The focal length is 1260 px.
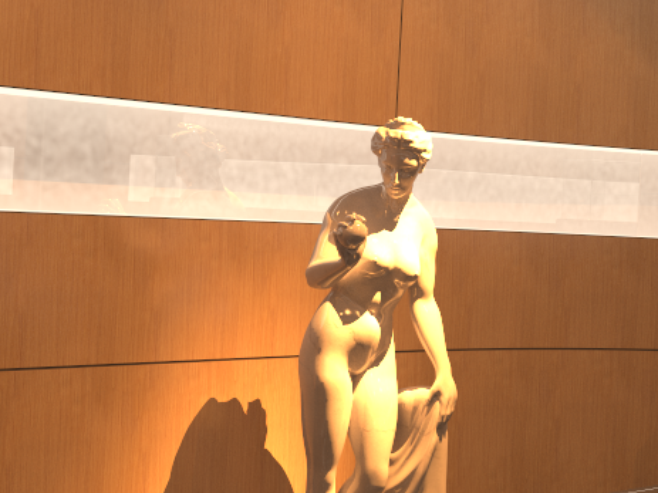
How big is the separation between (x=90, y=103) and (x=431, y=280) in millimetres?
1320

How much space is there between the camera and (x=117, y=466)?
4458 mm

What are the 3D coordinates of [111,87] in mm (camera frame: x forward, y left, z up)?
(4349, 741, 545)

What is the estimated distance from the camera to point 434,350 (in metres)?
4.40

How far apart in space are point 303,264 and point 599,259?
1.53 metres

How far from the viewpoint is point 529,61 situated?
547 cm

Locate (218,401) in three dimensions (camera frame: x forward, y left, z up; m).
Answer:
(4.69, 0.41, -0.57)

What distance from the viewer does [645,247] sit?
572 centimetres

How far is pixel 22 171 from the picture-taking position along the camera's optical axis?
4.18 meters

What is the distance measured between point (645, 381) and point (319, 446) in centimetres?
208

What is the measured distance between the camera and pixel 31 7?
4162 millimetres

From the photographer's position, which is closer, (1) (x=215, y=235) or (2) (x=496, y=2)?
(1) (x=215, y=235)

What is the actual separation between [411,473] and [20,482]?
1308 mm

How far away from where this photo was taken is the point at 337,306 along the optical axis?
4276 mm

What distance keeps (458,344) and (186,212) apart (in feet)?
4.73

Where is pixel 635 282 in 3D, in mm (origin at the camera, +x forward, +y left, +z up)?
(5714, -1408, -163)

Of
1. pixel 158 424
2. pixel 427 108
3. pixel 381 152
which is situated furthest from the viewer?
pixel 427 108

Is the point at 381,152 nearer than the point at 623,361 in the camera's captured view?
Yes

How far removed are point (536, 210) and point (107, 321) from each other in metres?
2.07

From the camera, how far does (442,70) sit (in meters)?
5.25

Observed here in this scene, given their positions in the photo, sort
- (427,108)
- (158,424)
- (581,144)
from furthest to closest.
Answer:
(581,144) → (427,108) → (158,424)

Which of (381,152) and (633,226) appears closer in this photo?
(381,152)

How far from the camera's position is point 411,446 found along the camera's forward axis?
4.41 meters
